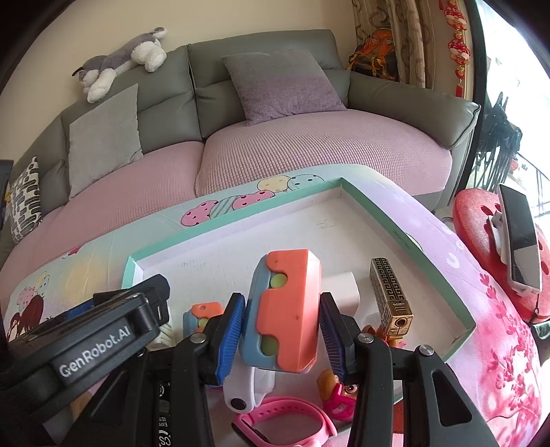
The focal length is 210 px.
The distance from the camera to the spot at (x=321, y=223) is 24.2 cm.
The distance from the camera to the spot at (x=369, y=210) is 22.5 cm.
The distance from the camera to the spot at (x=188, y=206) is 32.4 cm.
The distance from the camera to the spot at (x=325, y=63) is 76.7 cm.
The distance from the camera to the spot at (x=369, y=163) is 44.0 cm.
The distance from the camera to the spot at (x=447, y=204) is 67.2 cm.
